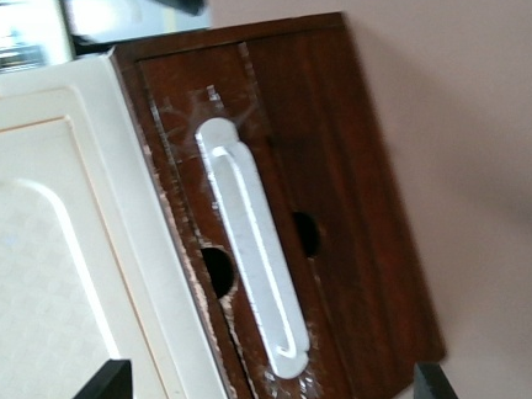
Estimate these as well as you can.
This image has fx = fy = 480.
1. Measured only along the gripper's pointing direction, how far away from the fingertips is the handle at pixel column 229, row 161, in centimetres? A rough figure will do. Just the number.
20
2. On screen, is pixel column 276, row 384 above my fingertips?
no
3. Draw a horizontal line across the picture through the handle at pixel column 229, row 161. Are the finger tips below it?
yes
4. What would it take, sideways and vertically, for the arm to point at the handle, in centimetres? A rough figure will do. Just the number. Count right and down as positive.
-4, -4
